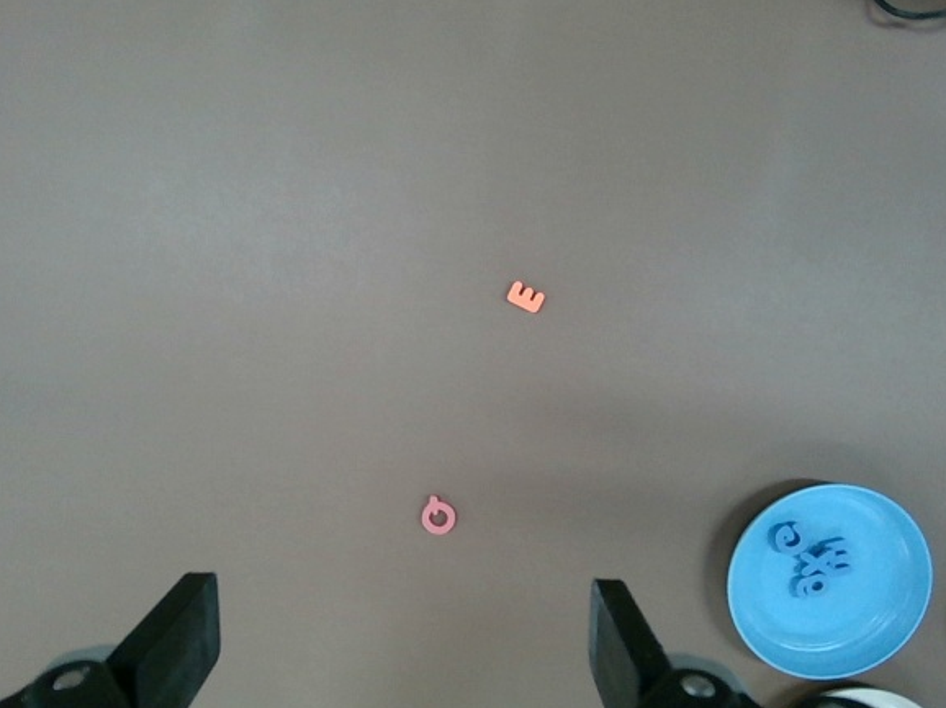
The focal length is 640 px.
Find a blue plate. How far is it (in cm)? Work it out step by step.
Pixel: (830, 576)
Endpoints: (756, 654), (902, 509)
Apparent size = sqrt((902 - 756)^2 + (654 - 509)^2) = 206 px
True size: about 19.9 cm
Depth = focal length * true size / apparent size = 640 * 19.9 / 206 = 61.8 cm
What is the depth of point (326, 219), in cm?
60.3
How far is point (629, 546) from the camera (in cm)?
63.4
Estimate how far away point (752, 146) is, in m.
0.594
